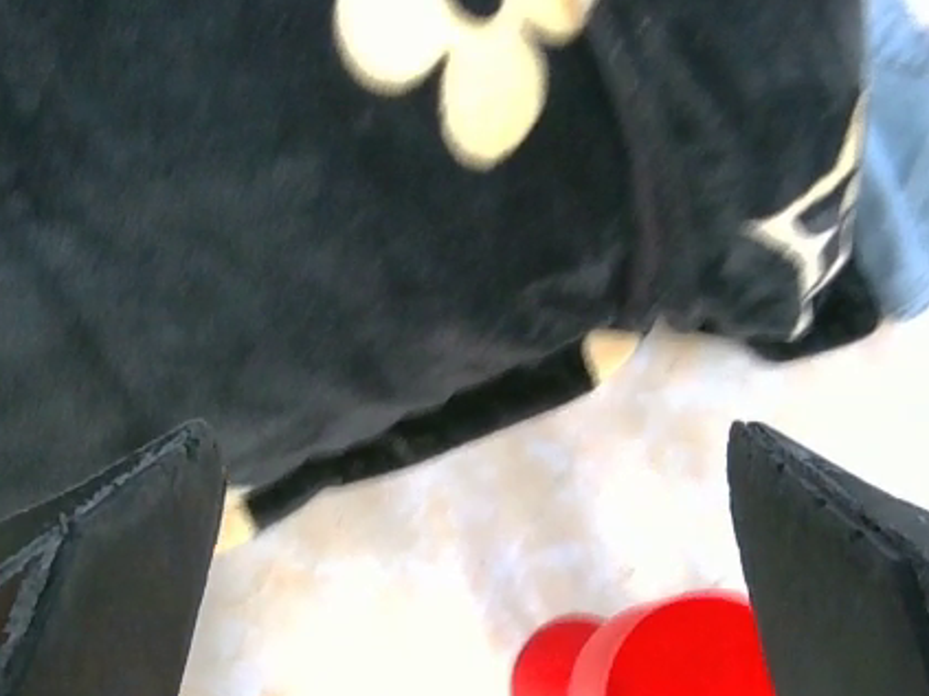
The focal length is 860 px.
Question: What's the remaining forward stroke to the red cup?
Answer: about 14 mm

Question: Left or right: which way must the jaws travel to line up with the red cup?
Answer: right

